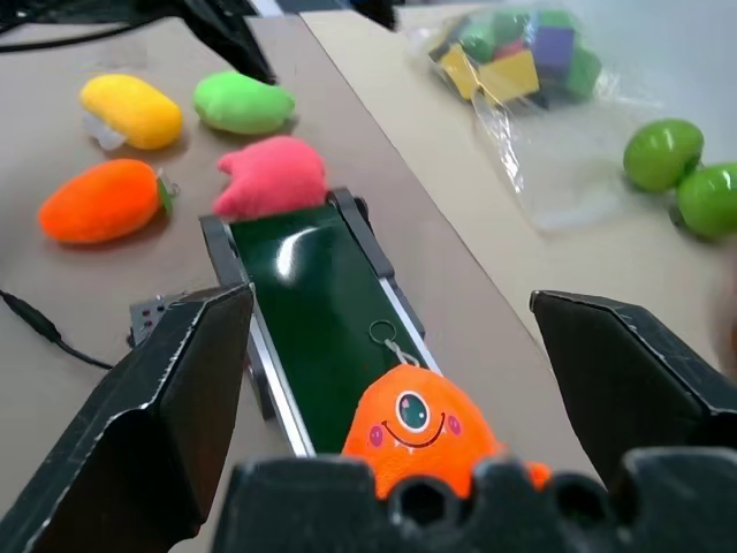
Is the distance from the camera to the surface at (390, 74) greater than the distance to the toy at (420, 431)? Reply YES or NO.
YES

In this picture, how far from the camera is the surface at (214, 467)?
Maybe 7.4cm.

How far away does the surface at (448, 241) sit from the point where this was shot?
Maybe 42.8cm.

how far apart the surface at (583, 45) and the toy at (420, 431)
I'd say 58.0cm.

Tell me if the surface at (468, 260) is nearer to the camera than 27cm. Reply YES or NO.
NO

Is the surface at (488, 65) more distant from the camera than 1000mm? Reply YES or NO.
NO

